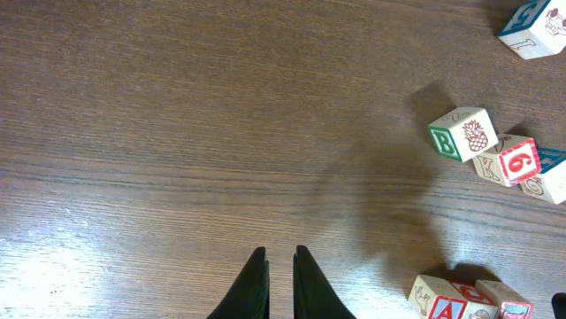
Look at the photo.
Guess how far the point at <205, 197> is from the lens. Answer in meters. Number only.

0.234

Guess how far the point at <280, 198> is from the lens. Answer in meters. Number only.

0.239

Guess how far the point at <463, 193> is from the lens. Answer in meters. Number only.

0.251

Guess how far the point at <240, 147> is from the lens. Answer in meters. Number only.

0.229

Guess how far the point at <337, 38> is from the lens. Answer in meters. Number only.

0.219

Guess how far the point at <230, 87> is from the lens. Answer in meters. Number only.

0.220

